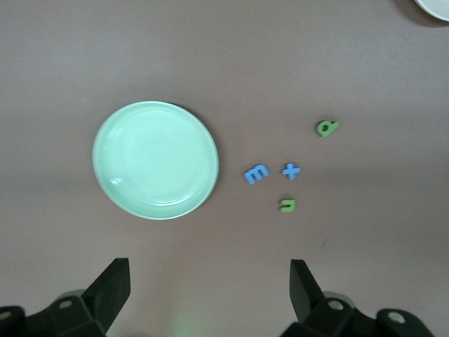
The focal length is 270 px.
TCP approach offset of the green plate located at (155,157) ... 30.1 cm
Image vertical correction to aim the jaws at the green plate ... up
lateral gap from the gripper to the green plate ... left 11.1 cm
